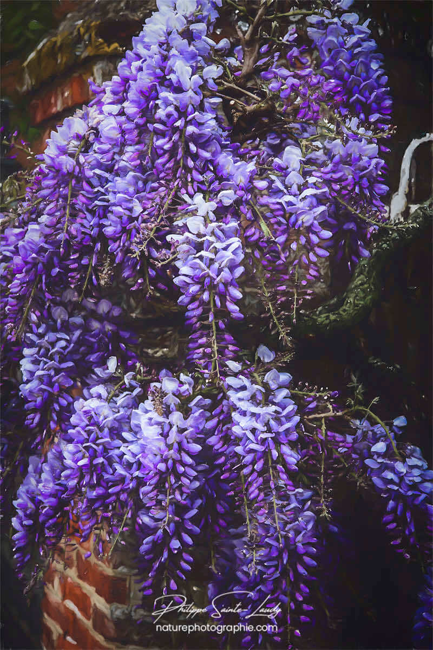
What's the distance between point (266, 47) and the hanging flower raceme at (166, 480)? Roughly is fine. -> 55 cm
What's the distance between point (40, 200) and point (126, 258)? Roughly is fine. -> 15 cm
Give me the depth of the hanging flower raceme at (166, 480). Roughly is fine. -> 77 cm
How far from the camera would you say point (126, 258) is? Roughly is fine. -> 79 cm
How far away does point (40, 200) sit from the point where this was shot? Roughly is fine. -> 83 cm
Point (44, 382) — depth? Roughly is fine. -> 82 cm
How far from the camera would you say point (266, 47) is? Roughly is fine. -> 80 cm
